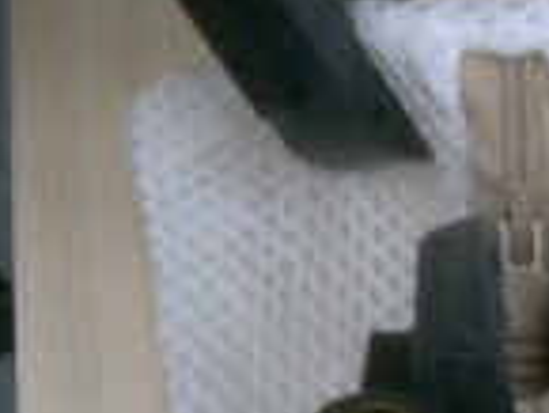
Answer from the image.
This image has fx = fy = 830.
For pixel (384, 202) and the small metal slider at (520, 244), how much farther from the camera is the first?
Looks like 39 mm.

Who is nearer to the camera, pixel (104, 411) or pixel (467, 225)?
Pretty sure it's pixel (467, 225).

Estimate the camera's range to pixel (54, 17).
It's about 195 mm away.

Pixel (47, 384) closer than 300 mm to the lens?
yes

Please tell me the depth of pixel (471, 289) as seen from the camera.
It's roughly 80 mm from the lens.

